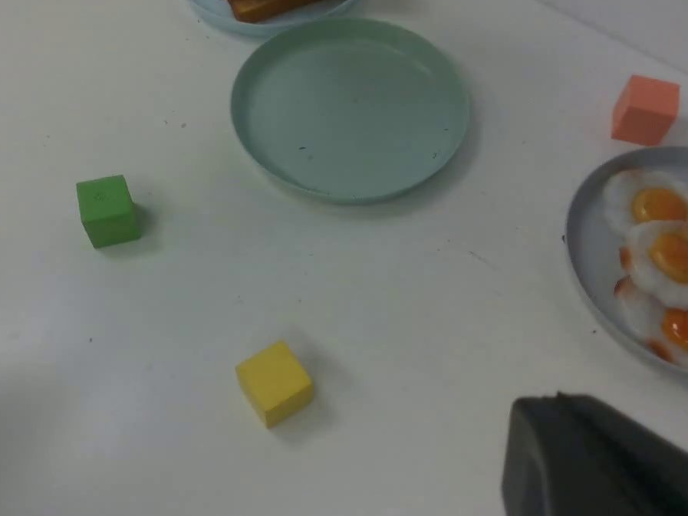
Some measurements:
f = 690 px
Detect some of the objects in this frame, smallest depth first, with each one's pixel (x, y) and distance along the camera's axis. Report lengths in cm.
1. yellow cube: [273, 381], 42.4 cm
2. green cube: [107, 211], 48.7 cm
3. orange cube: [647, 108], 51.9 cm
4. light green plate: [355, 111], 56.7 cm

